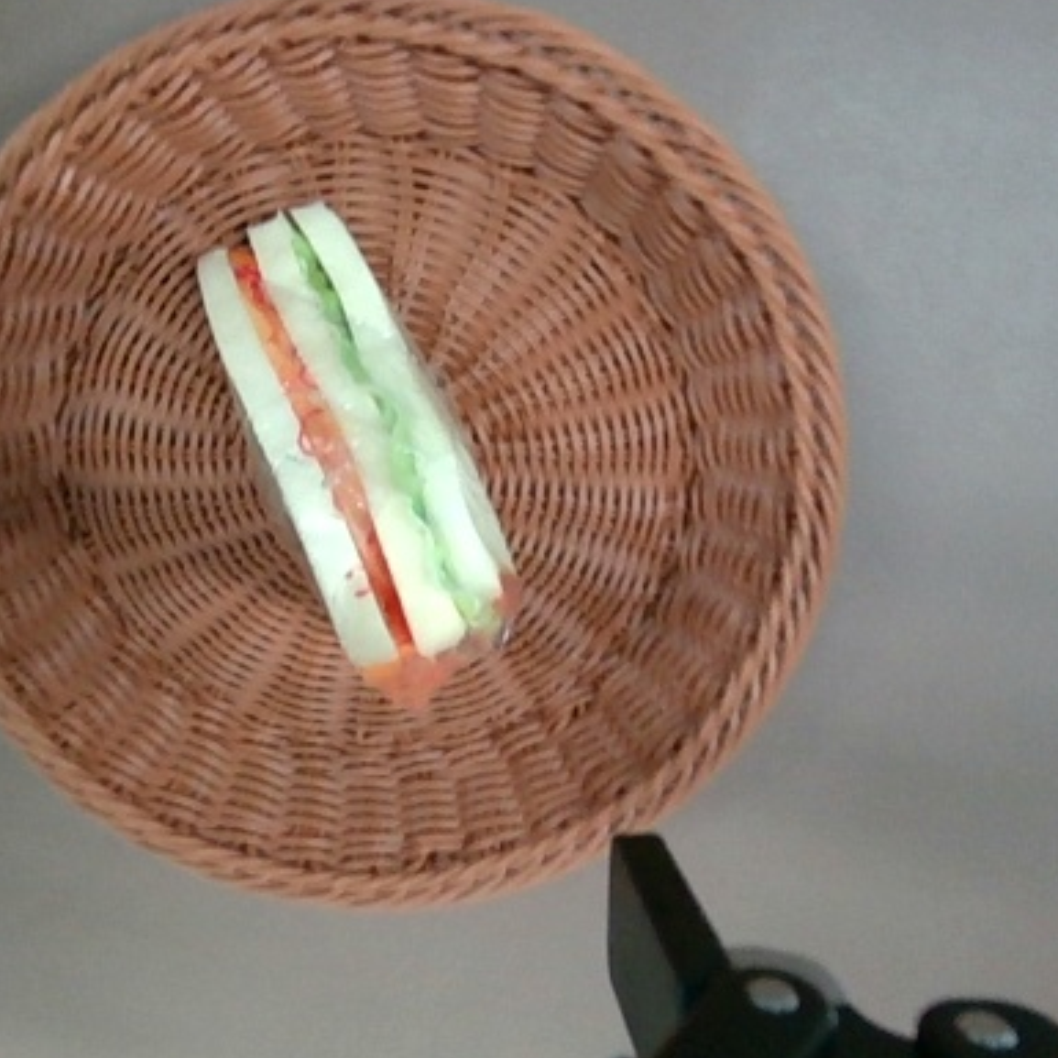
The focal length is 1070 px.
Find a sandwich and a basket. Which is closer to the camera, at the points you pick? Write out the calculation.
Sandwich: at (369, 460), depth ≈ 27.9 cm
Basket: at (603, 287), depth ≈ 35.0 cm
Compare the depths: 27.9 < 35.0
Answer: sandwich
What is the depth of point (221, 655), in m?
0.388
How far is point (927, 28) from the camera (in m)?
0.343
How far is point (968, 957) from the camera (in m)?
0.438
